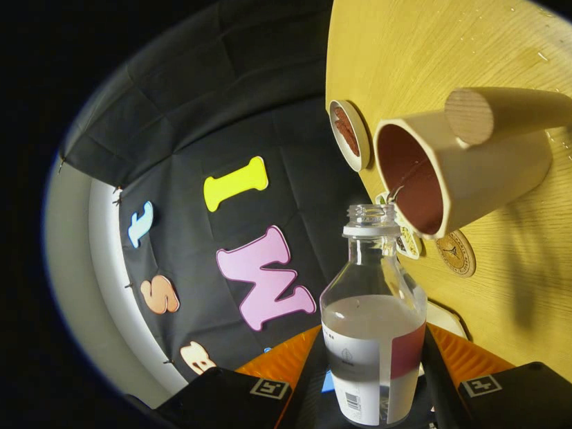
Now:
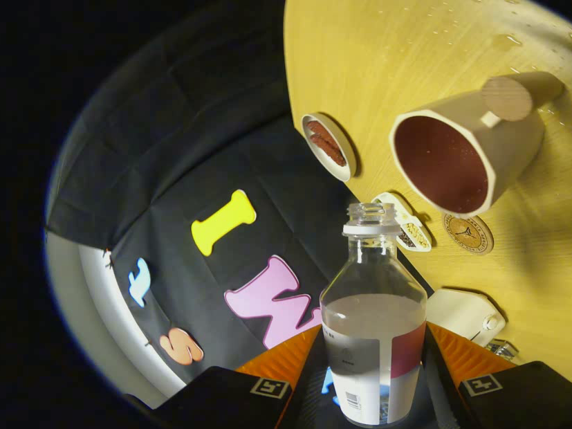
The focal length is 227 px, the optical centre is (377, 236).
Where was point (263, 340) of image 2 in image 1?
[240, 304]
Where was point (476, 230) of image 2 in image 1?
[462, 252]
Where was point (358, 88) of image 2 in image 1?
[384, 84]
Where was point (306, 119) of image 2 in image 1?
[333, 104]
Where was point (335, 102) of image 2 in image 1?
[362, 93]
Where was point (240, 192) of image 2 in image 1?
[259, 159]
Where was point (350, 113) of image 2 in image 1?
[373, 106]
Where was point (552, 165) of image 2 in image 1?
[549, 202]
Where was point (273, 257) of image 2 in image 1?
[272, 227]
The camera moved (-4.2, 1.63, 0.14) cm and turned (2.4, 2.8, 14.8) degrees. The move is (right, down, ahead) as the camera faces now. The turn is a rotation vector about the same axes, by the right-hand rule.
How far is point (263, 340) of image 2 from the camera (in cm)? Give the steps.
Match in image 1: (240, 304)
Lens distortion: too large to triangulate
Depth by eye ~ 66.5 cm
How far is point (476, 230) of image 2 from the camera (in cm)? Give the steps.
Match in image 1: (462, 252)
Lens distortion: too large to triangulate
Depth by eye ~ 33.5 cm
